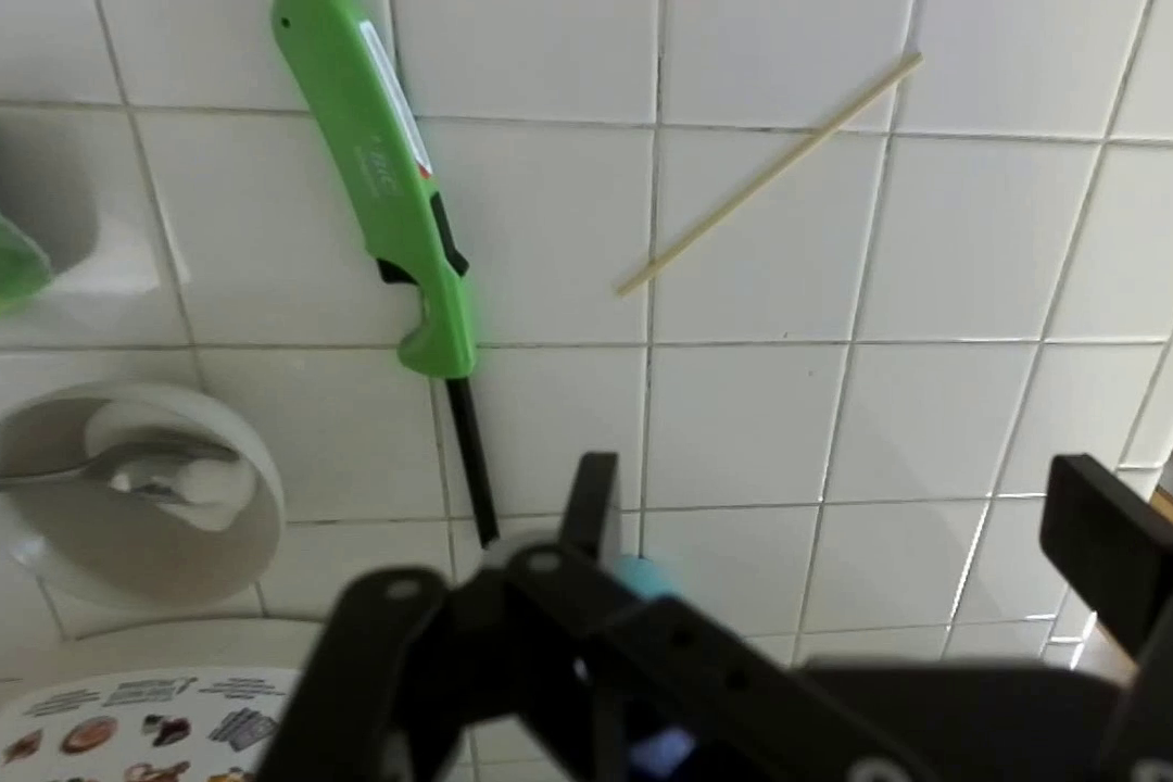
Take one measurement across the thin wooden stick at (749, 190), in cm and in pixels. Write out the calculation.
Real size ≈ 18.0 cm
Endpoints: (618, 296), (920, 54)
Apparent size = √((920 − 618)² + (296 − 54)²) = 387 px
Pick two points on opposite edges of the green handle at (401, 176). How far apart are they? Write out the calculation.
Real size ≈ 3.7 cm
Endpoints: (350, 196), (431, 165)
Apparent size = √((431 − 350)² + (196 − 165)²) = 87 px
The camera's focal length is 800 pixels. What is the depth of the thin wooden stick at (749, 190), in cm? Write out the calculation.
Distance from the camera = focal length × real size ÷ apparent size = 800 × 18.0 ÷ 387 = 37.2 cm
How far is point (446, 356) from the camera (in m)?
0.381
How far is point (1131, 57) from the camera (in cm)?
37.4
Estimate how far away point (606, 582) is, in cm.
11.0
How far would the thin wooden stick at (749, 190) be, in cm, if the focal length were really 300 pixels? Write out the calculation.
Distance from the camera = focal length × real size ÷ apparent size = 300 × 18.0 ÷ 387 = 14.0 cm
